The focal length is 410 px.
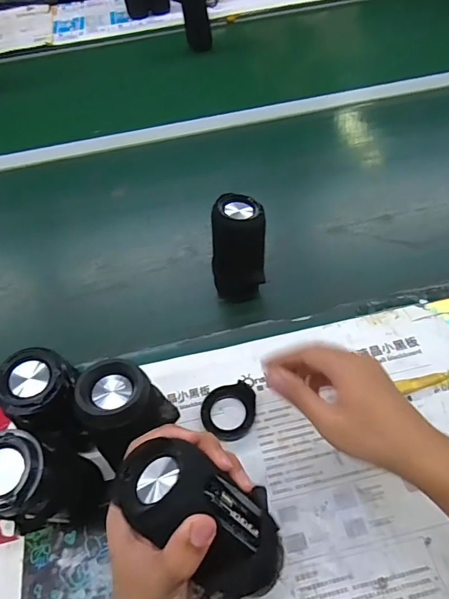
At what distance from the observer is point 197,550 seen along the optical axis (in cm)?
25.7

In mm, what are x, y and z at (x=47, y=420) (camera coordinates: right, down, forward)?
(-159, 109, 369)

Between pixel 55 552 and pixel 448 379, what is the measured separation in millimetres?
463

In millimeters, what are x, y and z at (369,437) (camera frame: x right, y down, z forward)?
(116, 110, 326)

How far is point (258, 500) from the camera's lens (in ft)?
1.088

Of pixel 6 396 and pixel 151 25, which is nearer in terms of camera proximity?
pixel 6 396

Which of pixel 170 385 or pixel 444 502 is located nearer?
pixel 444 502

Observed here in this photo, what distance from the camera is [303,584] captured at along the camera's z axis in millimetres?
376

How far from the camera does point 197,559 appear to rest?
0.834 feet

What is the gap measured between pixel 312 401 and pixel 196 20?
3.690 feet

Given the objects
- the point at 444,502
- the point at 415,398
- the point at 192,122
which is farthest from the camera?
the point at 192,122

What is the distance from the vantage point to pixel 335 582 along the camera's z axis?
376mm

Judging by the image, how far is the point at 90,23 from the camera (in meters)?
1.281

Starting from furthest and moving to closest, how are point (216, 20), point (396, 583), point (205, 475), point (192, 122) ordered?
point (216, 20), point (192, 122), point (396, 583), point (205, 475)

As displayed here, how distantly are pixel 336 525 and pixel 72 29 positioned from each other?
4.857 ft

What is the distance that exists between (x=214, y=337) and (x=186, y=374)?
0.196 feet

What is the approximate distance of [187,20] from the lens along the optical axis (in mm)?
1091

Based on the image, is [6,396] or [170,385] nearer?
[6,396]

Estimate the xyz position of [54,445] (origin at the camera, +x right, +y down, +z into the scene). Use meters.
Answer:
(-0.155, 0.133, 0.375)

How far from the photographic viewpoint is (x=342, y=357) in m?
0.368

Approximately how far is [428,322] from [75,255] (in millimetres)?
821

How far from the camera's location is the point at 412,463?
1.039 feet

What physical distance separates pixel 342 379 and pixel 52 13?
1.613 meters
